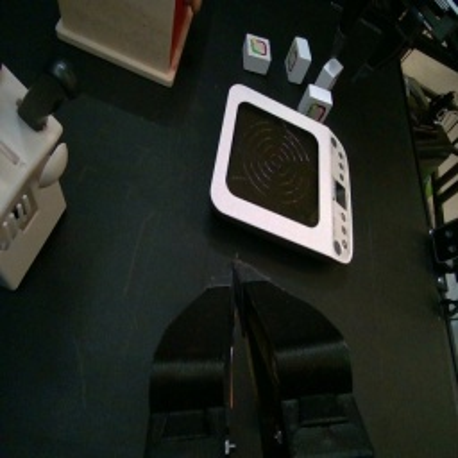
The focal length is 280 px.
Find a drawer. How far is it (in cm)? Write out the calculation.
Location: (126, 33)
Edges: (70, 43), (185, 43)
Apparent size = 185 - 70 = 115 px
Actual size ≈ 15.9 cm
Depth = focal length * actual size / apparent size = 280 * 15.9 / 115 = 38.7 cm
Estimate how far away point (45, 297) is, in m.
0.269
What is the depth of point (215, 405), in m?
0.070
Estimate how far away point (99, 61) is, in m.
0.387
